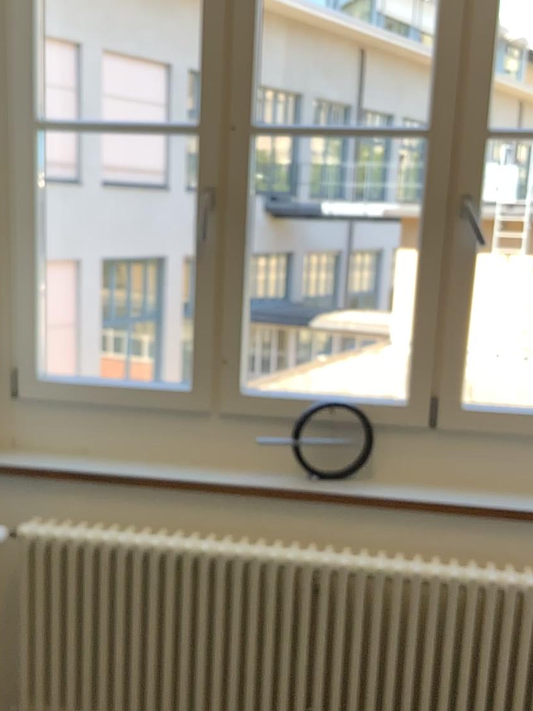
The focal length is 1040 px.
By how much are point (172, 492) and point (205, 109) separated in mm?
1070

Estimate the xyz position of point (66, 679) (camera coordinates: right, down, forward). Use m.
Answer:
(-0.57, 0.92, 2.86)

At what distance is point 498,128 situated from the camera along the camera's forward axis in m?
2.80

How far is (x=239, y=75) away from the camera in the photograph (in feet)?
9.38

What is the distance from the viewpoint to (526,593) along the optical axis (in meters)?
2.61

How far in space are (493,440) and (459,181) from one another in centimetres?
71

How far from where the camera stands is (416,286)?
2889 mm

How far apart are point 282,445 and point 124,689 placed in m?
0.82

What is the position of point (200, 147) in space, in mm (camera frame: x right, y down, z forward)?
(-185, -579, 2934)

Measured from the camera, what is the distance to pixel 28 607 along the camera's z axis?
2869 millimetres

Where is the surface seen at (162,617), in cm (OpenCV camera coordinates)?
(-28, 71, 274)

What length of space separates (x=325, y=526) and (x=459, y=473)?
41 cm

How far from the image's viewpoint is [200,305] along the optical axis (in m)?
2.97

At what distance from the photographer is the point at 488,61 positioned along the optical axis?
9.08 feet

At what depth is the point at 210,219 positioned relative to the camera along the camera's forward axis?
9.61ft

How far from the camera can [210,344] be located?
2987 millimetres
